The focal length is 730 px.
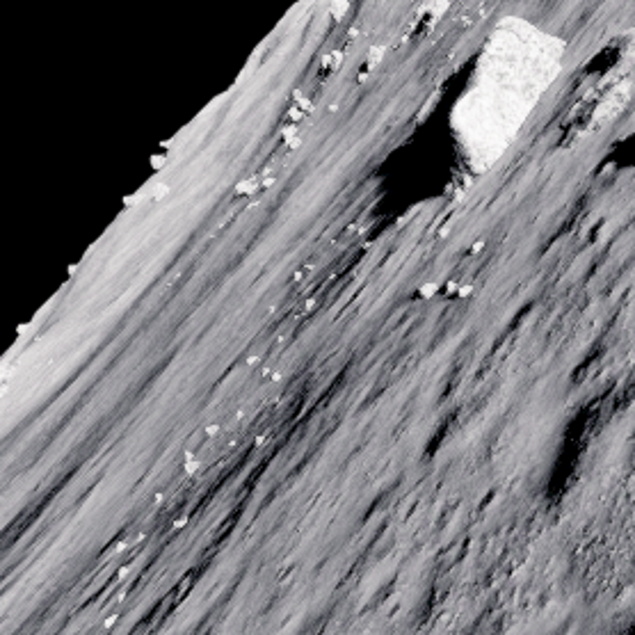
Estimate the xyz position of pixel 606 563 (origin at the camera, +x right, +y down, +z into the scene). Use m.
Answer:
(2.84, 2.41, 6.79)

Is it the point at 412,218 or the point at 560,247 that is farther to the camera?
the point at 412,218

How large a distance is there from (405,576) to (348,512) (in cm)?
257

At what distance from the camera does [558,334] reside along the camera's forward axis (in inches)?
411

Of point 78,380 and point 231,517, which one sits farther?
point 78,380

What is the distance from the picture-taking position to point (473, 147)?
61.3ft

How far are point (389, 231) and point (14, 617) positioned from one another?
16.6m

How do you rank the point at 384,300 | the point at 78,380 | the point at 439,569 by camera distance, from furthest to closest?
1. the point at 78,380
2. the point at 384,300
3. the point at 439,569

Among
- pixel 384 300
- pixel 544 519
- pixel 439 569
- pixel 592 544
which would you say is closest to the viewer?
pixel 592 544

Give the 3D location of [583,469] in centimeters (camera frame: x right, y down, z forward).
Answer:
(307, 175, 799)

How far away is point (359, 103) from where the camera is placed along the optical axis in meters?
55.3

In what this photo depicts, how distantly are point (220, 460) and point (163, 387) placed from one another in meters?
15.3

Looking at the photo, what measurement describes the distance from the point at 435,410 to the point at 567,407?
318 centimetres

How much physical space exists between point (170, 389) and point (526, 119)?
19635 mm

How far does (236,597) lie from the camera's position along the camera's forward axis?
1322 centimetres

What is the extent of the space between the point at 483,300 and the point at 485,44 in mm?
9649

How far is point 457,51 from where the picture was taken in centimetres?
3755

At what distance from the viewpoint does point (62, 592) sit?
22.7 metres

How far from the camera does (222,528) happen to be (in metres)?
16.1

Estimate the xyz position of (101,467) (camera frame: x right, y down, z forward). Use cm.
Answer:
(-836, 604, 3209)

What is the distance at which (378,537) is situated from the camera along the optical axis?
10.7 meters

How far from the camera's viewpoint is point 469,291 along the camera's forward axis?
558 inches

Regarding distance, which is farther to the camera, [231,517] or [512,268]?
[231,517]
